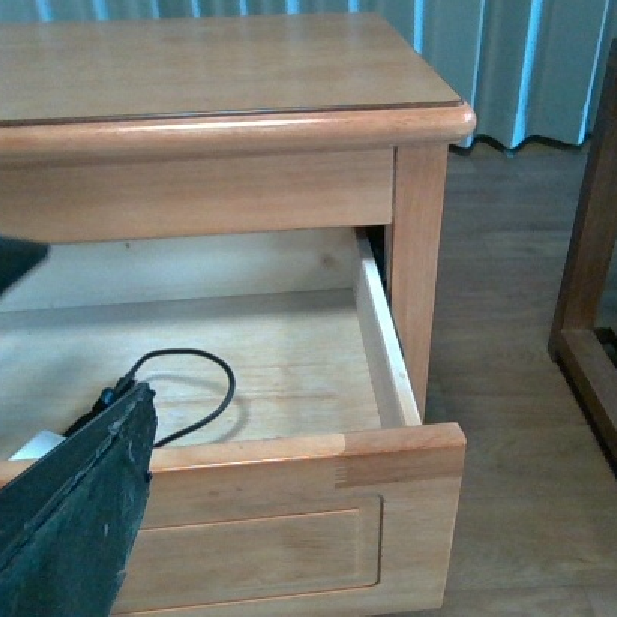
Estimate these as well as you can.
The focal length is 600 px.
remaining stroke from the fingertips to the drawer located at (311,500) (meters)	0.112
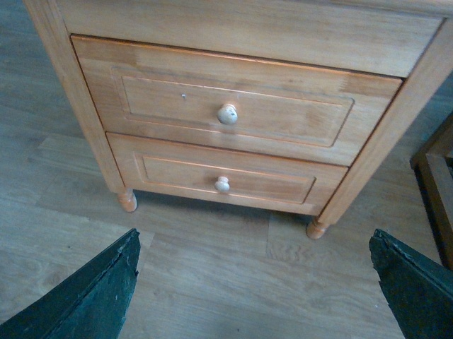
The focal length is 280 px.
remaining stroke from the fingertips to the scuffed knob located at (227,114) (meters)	0.257
